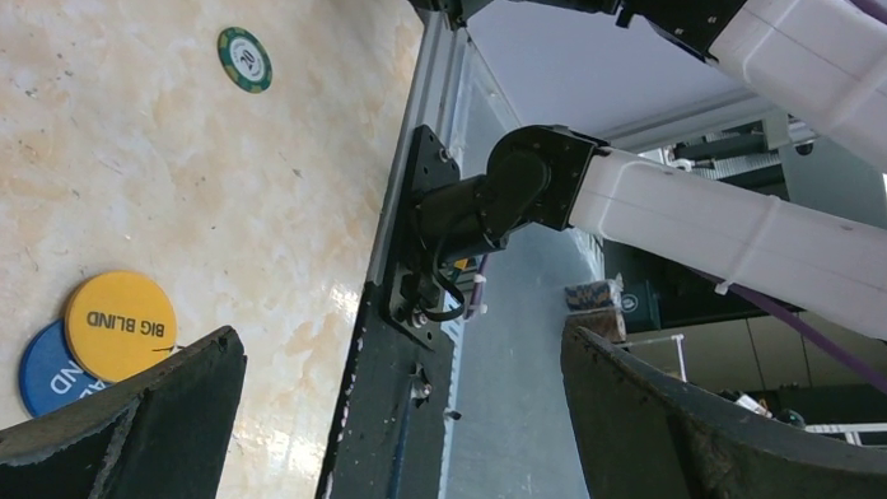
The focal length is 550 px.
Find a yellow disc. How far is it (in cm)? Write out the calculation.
Pixel: (120, 313)
Opposite edges: (70, 347), (167, 299)
Apparent size = √((167 - 70)² + (347 - 299)²) = 108 px
True size ≈ 4.5 cm
Distance from the camera = focal length × true size / apparent size = 550 × 4.5 / 108 = 22.9 cm
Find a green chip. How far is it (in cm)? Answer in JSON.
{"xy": [243, 56], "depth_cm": 33.1}
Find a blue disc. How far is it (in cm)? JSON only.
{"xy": [56, 383], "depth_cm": 20.8}
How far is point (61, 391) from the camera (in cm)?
20.9
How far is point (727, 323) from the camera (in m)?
3.79
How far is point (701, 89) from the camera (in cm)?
67.4
